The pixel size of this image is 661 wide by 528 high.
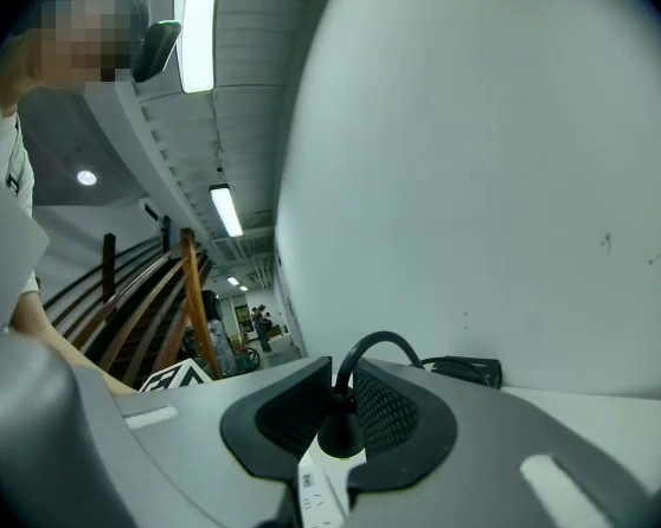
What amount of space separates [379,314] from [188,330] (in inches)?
112.97

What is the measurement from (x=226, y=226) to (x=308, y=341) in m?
1.931

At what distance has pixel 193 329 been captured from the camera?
1868 mm

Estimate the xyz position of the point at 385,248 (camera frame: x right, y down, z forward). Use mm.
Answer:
(151, -45, 477)

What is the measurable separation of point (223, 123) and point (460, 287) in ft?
6.376

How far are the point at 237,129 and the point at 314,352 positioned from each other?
243.1cm

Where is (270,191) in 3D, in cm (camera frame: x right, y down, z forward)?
(-85.9, -104.1, 241.6)

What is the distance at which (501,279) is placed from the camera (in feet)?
0.692

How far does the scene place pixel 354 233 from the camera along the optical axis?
621 mm

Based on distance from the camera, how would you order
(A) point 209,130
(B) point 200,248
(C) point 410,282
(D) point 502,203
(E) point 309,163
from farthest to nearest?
(B) point 200,248 → (A) point 209,130 → (E) point 309,163 → (C) point 410,282 → (D) point 502,203

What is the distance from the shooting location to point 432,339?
36.0 centimetres

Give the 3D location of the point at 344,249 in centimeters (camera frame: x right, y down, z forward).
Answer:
(5.5, -6.1, 72.2)

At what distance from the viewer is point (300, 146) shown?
3.215ft

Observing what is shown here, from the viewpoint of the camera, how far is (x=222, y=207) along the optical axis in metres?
1.877

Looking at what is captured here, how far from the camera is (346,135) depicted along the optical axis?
20.95 inches

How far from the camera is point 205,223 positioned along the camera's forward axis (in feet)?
8.674

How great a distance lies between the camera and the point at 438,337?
343 mm

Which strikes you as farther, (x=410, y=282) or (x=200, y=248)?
(x=200, y=248)

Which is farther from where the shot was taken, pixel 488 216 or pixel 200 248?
pixel 200 248

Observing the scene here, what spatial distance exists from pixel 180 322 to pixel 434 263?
2.393 metres

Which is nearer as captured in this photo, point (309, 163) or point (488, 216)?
point (488, 216)

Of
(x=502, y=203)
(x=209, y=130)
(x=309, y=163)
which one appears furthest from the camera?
(x=209, y=130)

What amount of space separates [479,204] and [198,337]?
2.694 m
